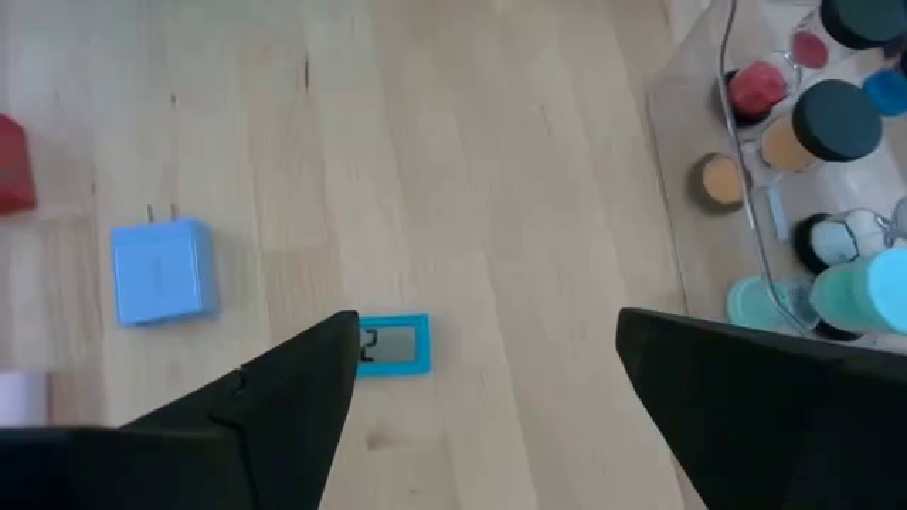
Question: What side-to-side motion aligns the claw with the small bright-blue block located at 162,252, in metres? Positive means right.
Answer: -0.173

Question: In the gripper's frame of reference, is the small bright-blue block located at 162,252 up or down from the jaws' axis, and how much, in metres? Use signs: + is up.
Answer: -0.034

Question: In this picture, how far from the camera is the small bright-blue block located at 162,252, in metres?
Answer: 0.256

